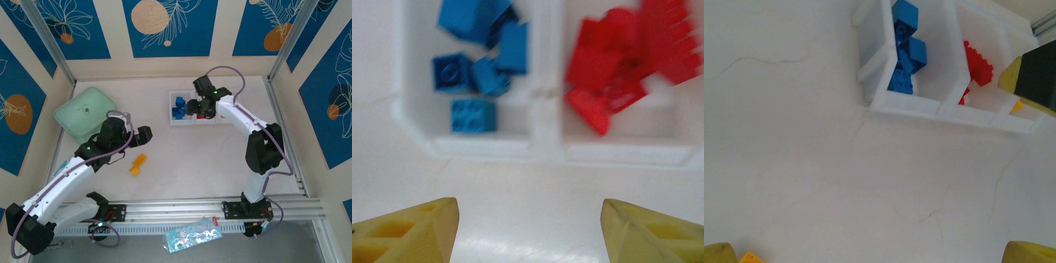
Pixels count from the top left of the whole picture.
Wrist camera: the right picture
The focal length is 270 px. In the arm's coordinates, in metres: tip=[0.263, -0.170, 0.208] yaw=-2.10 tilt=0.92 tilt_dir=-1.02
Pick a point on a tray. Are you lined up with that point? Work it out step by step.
Tray: pixel (918, 107)
Where the gripper would land if it went straight down: (760, 251)
Error right in the picture ≈ 0.170 m
Error up in the picture ≈ 0.177 m
Picture right, in the arm's axes = (cos(yaw), sin(yaw)) = (cos(-2.10), sin(-2.10)) = (-0.505, -0.863)
Picture up, in the arm's axes = (-sin(yaw), cos(yaw)) = (0.863, -0.505)
Move = error right × picture right + error up × picture up = 0.170 × (-0.505, -0.863) + 0.177 × (0.863, -0.505) = (0.067, -0.236) m
Goal = tip + move = (0.263, -0.170) + (0.067, -0.236) = (0.330, -0.406) m
Distance to move = √(0.067² + (-0.236)²) = 0.245 m
Lined up (within 0.02 m)? 0.245 ≥ 0.02, so no
